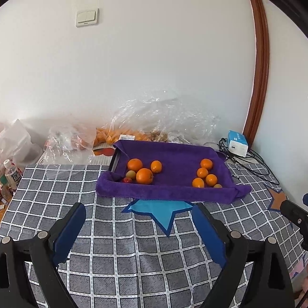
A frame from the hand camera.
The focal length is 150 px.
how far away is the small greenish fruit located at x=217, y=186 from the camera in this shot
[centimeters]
35.3 cm
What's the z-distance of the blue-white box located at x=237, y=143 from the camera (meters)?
0.542 m
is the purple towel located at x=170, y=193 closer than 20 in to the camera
Yes
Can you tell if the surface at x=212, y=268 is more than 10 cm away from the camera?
Yes
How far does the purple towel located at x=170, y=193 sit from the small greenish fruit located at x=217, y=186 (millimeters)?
137 mm
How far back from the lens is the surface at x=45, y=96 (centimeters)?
46.1 cm
